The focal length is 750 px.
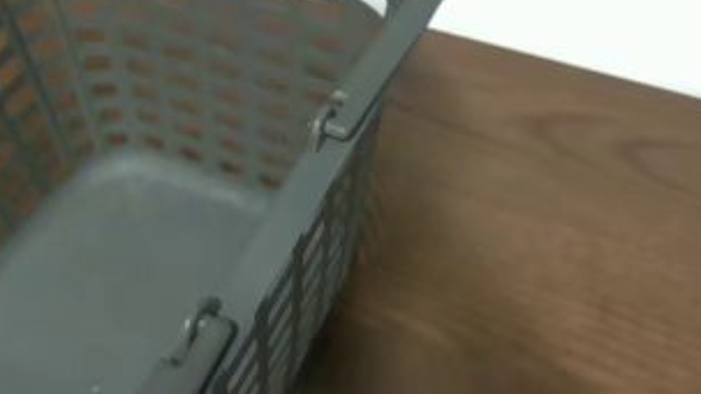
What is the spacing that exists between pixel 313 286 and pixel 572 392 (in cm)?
23.0

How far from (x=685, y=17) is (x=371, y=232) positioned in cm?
35.7

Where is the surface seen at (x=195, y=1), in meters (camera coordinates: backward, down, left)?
(-0.491, -0.125, 0.097)

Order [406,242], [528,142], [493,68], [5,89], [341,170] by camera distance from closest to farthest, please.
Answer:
[341,170]
[5,89]
[406,242]
[528,142]
[493,68]

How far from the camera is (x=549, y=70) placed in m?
0.744

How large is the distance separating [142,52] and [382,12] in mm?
206

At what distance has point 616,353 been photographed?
54.4 centimetres

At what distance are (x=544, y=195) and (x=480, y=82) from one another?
149mm

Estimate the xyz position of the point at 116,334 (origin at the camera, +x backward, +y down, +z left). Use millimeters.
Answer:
(-540, 96, 161)

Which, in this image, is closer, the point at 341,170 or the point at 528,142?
the point at 341,170

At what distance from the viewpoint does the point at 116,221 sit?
0.599m

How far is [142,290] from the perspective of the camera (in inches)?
22.16

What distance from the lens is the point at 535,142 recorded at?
0.680m

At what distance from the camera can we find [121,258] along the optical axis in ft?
1.900

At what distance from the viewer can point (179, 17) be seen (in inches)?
20.09

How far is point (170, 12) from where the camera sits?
1.688 ft

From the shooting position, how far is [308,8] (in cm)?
46.9

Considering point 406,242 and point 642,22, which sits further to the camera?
point 642,22

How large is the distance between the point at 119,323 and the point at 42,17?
0.215 meters

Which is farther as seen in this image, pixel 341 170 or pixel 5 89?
pixel 5 89

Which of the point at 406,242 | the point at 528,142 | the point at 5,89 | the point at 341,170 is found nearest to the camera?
the point at 341,170

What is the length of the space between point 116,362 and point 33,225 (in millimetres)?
134

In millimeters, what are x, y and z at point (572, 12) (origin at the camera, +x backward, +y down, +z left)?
(-710, -178, -216)
